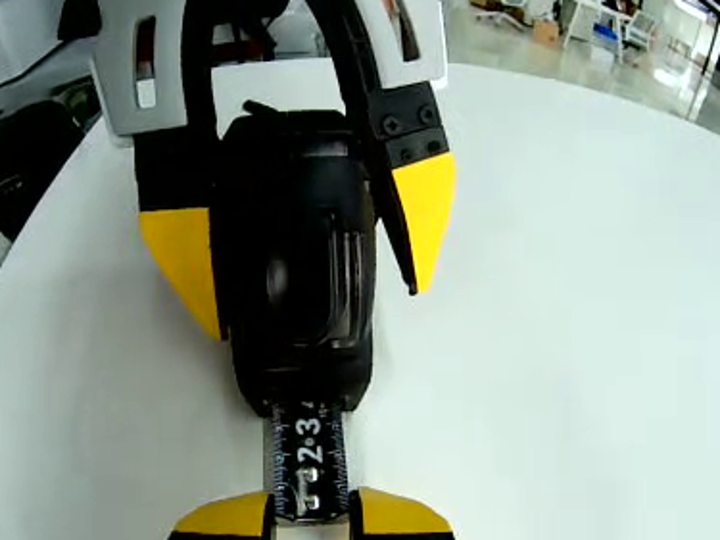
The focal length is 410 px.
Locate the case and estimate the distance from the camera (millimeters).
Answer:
(294,273), 100 millimeters

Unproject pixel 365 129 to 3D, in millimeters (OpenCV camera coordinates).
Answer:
(2, -40, 110)

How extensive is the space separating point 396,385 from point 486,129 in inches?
8.83

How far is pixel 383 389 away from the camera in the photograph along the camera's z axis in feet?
0.482

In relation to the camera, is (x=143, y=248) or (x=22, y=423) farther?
(x=143, y=248)

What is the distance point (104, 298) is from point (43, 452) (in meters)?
0.079

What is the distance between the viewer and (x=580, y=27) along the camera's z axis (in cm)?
281.0

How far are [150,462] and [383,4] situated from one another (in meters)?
0.166

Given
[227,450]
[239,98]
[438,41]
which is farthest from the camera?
[239,98]

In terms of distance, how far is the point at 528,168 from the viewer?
252mm

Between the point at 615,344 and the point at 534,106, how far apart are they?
0.283 metres

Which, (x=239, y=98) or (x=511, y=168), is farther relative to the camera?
(x=239, y=98)

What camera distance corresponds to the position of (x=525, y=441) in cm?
13.5

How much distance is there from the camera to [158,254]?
11.1cm

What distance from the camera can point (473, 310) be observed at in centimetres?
17.2

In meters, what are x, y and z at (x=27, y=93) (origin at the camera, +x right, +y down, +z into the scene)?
(-0.861, -0.496, 0.737)

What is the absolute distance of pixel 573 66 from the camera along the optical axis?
8.491 feet

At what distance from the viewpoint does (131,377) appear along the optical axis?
14.0 cm
